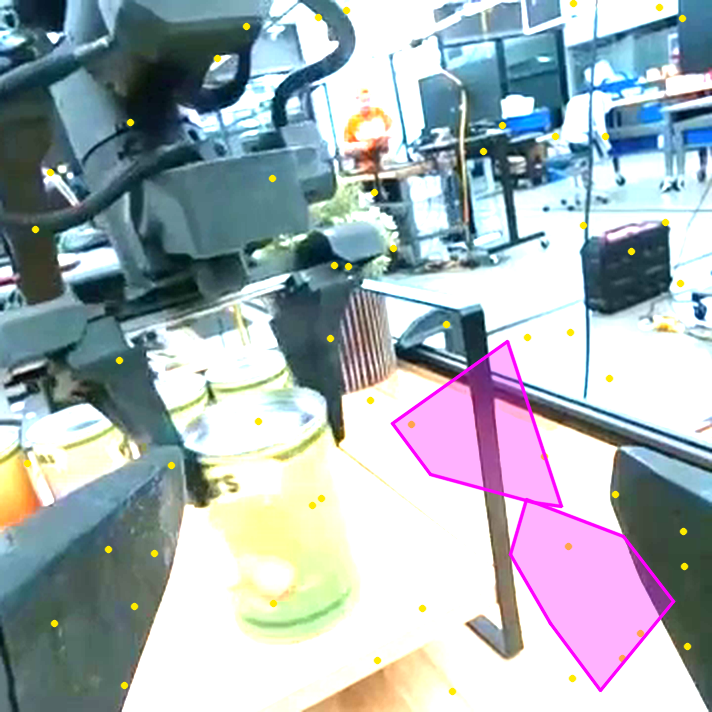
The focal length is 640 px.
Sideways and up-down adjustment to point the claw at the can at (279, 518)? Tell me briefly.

Approximately 0.039 m to the left and 0.106 m down.

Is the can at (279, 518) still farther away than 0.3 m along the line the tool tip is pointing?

No.

